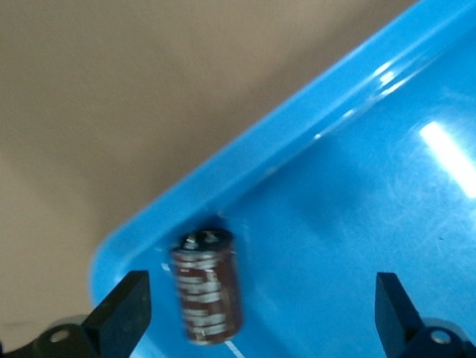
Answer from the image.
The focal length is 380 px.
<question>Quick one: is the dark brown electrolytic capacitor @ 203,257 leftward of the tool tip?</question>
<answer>Yep.</answer>
